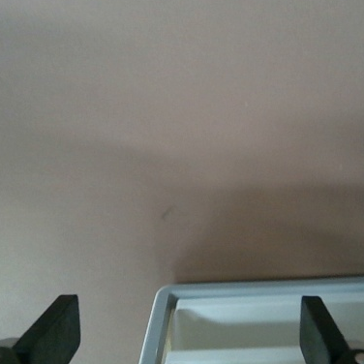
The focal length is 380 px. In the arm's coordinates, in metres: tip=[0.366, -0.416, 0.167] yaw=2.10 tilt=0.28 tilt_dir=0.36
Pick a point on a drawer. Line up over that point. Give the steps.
Drawer: at (239, 329)
Where the gripper would land: (209, 174)
Offset right in the picture ≈ 0.026 m
Offset up in the picture ≈ -0.150 m
Picture right, in the arm's axes = (cos(yaw), sin(yaw)) = (cos(2.10), sin(2.10)) = (-0.505, 0.863)
Picture up, in the arm's axes = (-sin(yaw), cos(yaw)) = (-0.863, -0.505)
Move = offset right * picture right + offset up * picture up = 0.026 * (-0.505, 0.863) + (-0.150) * (-0.863, -0.505) = (0.116, 0.098) m
Goal = tip + move = (0.366, -0.416) + (0.116, 0.098) = (0.482, -0.318) m
Length of the move = sqrt(0.116^2 + 0.098^2) = 0.152 m
Lined up before the move (within 0.02 m)? 0.152 >= 0.02, so no
